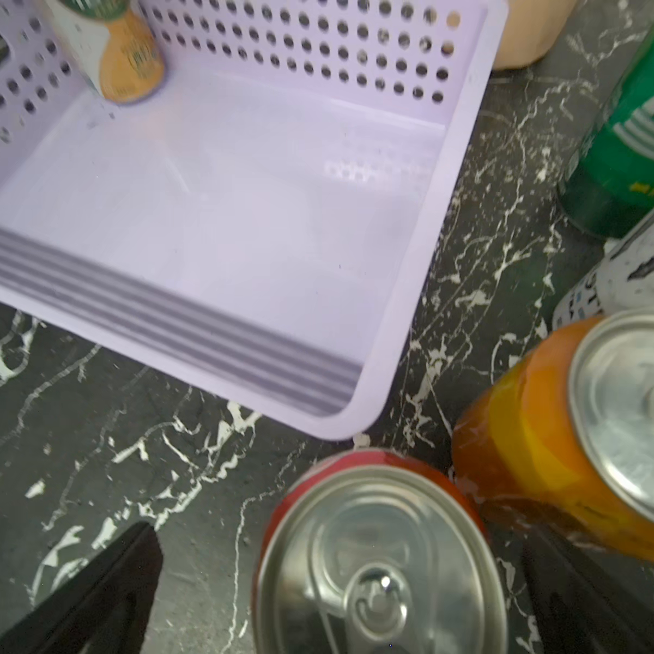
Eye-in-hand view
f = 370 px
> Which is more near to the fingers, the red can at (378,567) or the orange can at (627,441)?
red can
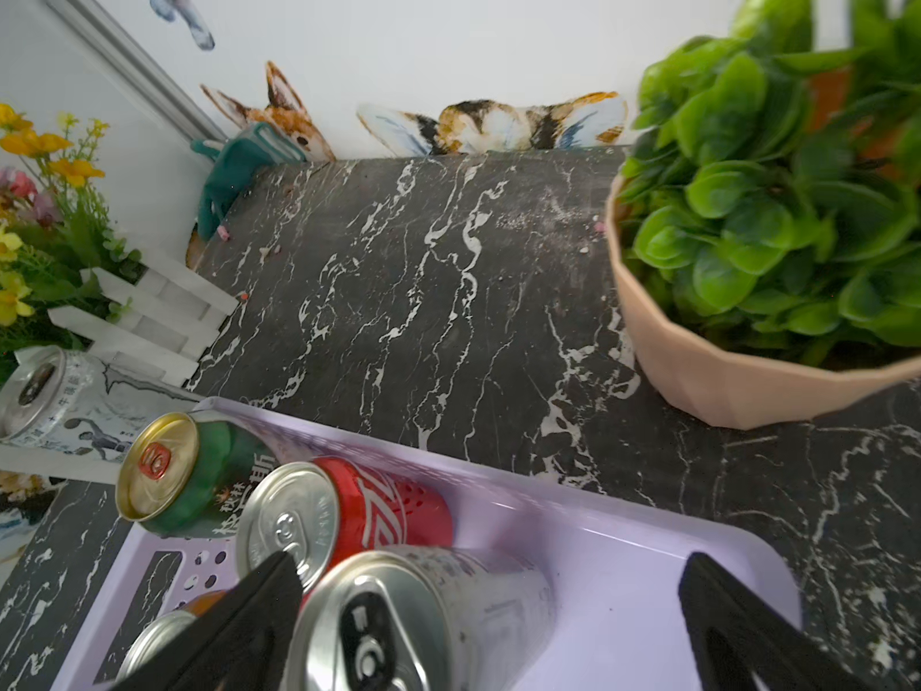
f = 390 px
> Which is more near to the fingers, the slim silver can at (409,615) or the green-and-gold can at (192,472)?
slim silver can
